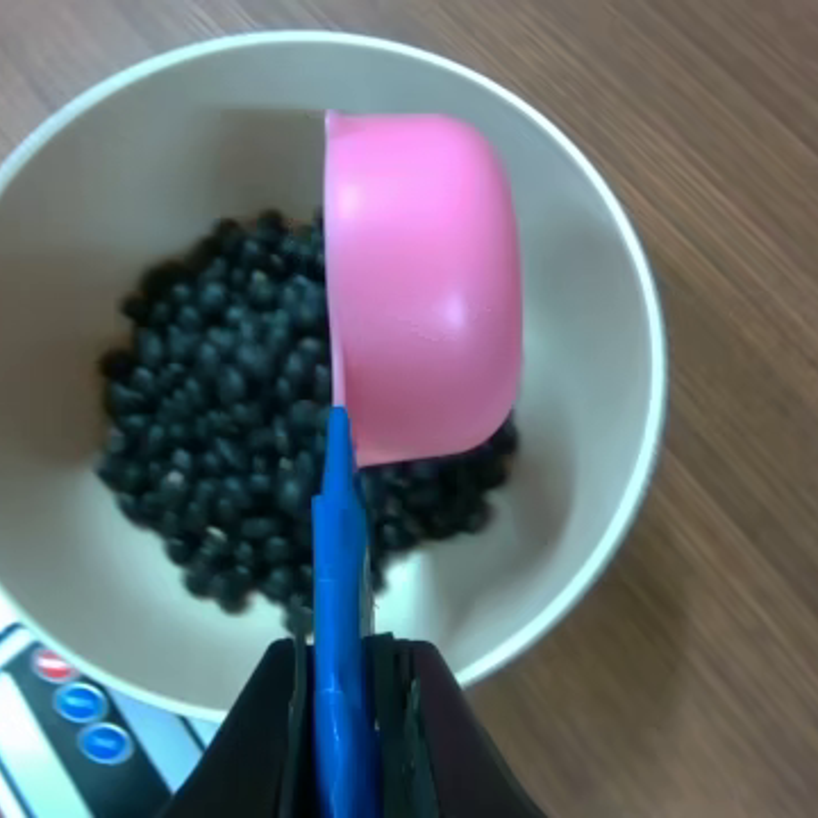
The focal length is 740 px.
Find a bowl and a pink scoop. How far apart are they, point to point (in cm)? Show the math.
Bowl: pixel (187, 144), depth: about 20.8 cm
Pink scoop: pixel (423, 264), depth: about 12.3 cm
Difference in the image plane: about 7.8 cm
Depth difference = 20.8 - 12.3 = 8.5 cm
Total distance = sqrt(difference in the image plane^2 + depth difference^2) = sqrt(7.8^2 + 8.5^2) = 11.5 cm
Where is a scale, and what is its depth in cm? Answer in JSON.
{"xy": [80, 753], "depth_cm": 21.9}
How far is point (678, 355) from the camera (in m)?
0.27
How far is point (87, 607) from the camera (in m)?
0.17
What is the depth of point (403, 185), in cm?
12.6
